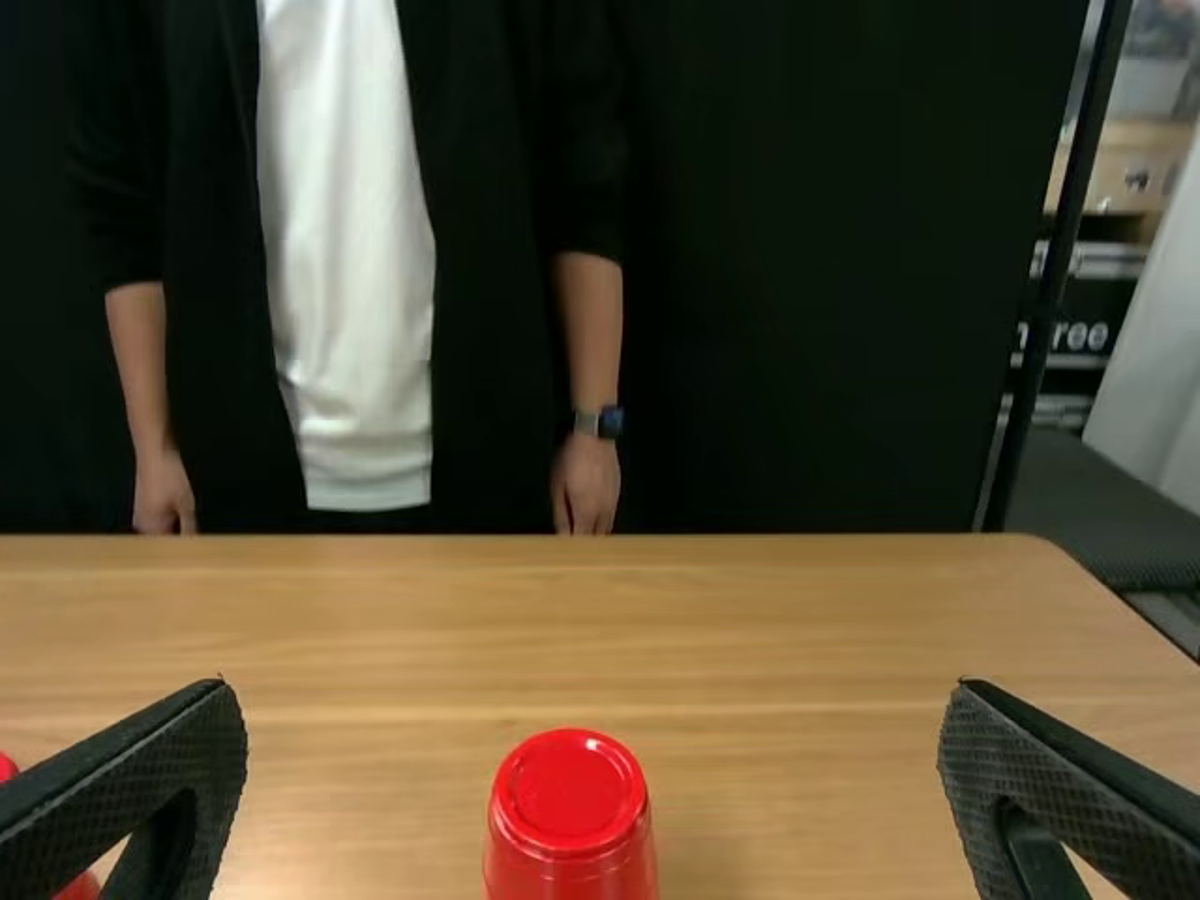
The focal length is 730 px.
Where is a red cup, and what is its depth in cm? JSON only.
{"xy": [569, 816], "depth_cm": 28.0}
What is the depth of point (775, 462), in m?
0.906
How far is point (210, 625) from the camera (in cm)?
57.0
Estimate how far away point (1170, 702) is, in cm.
49.7
